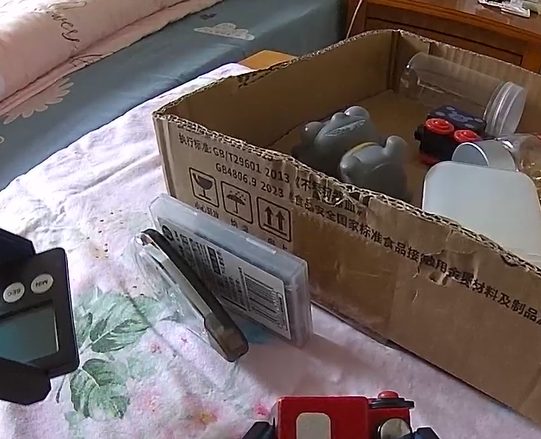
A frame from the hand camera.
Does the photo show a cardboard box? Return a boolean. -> True
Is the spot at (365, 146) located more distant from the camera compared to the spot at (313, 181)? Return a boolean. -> True
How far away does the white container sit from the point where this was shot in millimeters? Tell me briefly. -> 214mm from the camera.
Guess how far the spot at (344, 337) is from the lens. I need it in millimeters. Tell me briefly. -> Approximately 229mm.
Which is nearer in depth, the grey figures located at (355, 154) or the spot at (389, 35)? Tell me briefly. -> It's the grey figures located at (355, 154).
